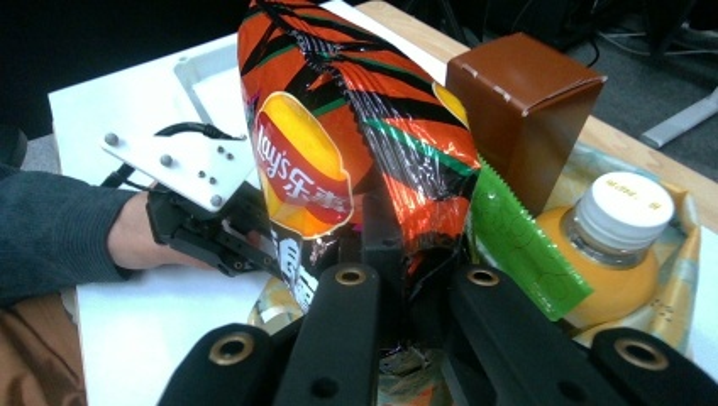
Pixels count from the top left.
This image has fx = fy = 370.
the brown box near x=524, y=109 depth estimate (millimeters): 162
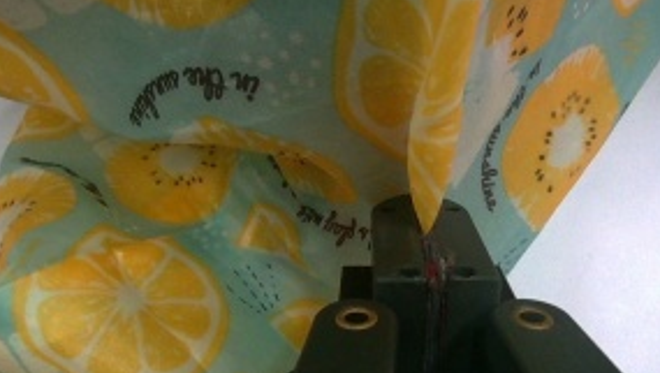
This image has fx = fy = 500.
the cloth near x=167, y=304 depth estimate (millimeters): 129
